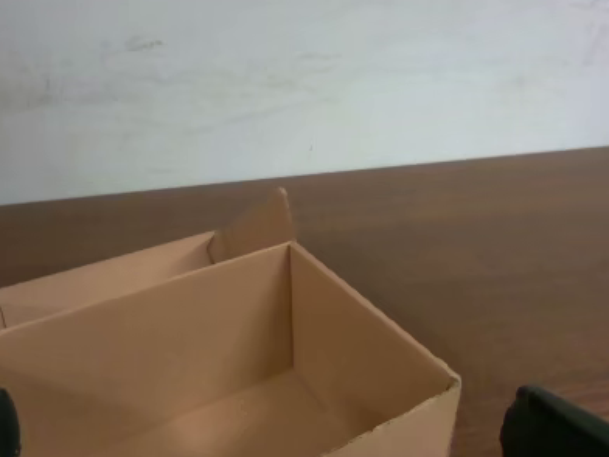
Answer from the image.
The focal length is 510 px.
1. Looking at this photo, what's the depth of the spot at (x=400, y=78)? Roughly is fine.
I'd estimate 61 cm.
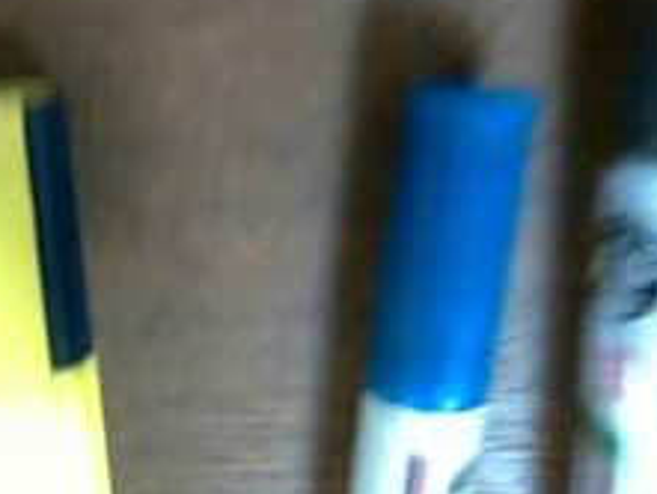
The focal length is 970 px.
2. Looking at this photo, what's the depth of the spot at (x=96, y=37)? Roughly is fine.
I'd estimate 12 cm.
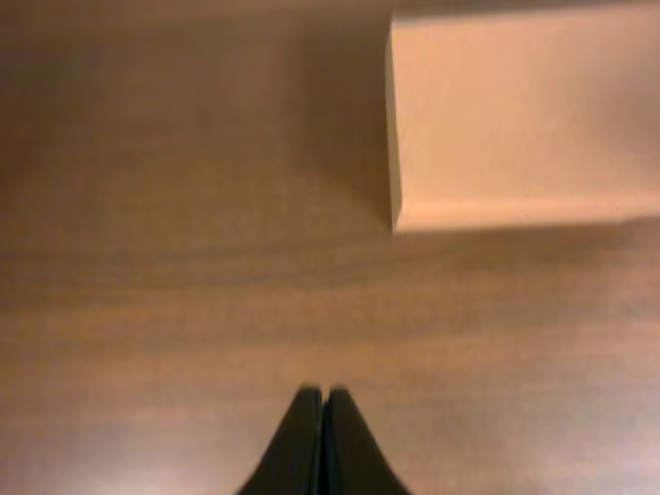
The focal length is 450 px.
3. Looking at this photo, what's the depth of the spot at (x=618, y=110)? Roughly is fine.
I'd estimate 29 cm.
